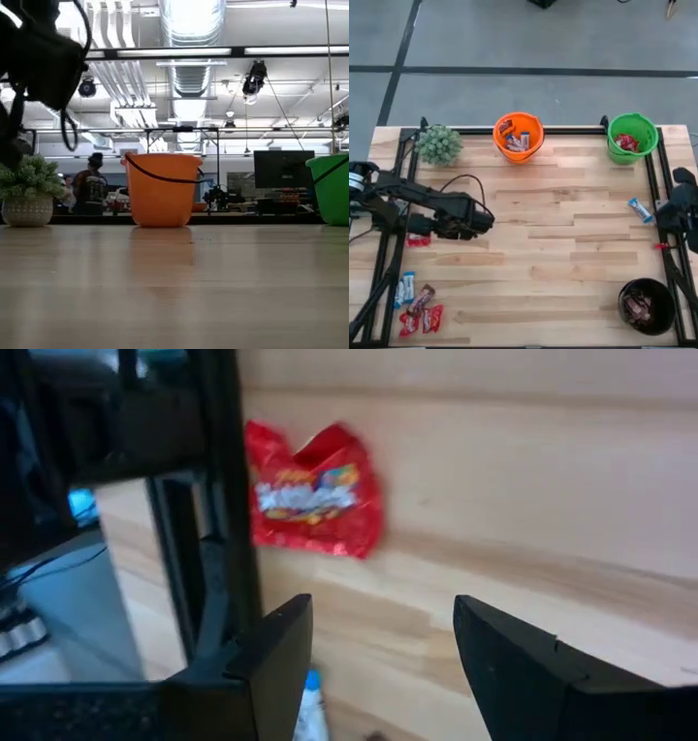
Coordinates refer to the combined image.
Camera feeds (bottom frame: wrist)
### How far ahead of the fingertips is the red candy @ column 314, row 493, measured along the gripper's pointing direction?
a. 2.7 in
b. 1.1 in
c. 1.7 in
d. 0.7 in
a. 2.7 in

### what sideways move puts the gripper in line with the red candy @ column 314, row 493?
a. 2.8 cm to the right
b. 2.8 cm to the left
b. 2.8 cm to the left

